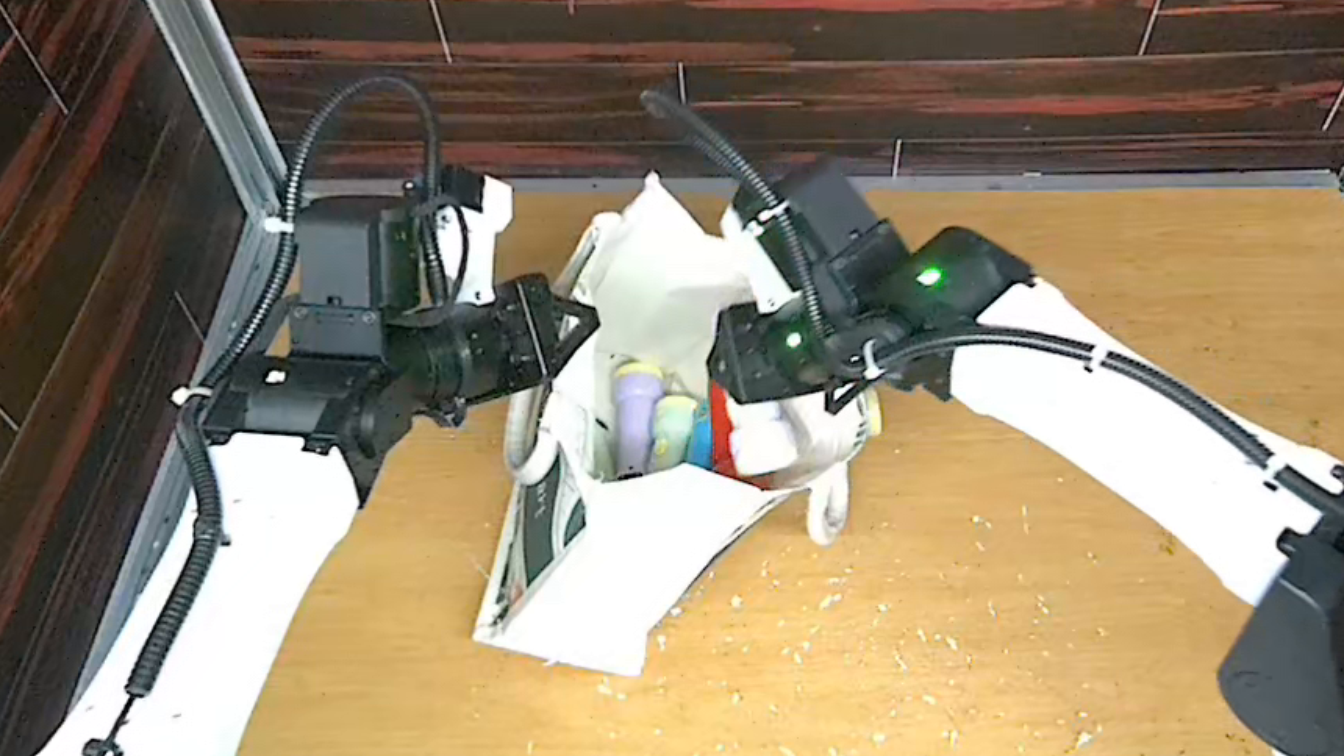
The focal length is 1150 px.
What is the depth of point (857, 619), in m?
0.916
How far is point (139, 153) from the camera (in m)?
1.064
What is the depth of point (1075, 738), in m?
0.859
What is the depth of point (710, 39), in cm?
105.0
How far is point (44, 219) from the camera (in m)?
0.882
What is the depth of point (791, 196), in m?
0.629
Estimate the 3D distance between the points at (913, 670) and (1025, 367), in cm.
42.5
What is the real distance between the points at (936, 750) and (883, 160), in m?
0.611
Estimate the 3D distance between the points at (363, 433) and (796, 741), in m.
0.460
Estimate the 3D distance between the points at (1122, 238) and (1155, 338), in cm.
12.8
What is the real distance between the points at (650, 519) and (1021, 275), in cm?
28.1
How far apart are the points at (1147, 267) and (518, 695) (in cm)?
72.2
